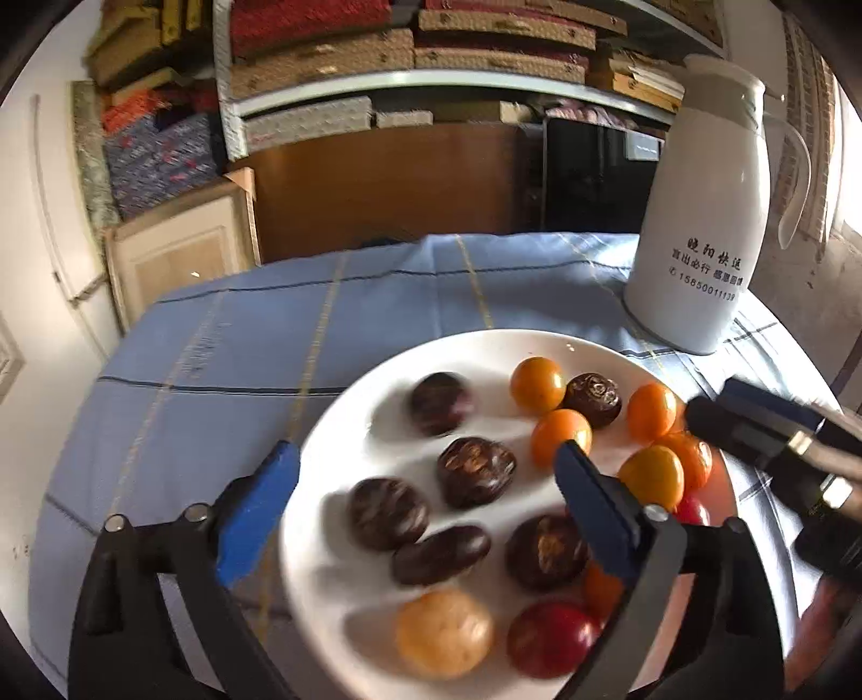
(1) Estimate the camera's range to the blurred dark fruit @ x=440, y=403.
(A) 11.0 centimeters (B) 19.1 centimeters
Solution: B
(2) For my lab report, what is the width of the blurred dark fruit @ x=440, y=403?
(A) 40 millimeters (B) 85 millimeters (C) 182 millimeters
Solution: A
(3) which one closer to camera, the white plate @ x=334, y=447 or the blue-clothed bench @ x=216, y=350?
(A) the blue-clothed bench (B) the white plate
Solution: B
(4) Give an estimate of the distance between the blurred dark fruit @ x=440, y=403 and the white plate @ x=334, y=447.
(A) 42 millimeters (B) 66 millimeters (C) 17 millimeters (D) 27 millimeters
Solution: B
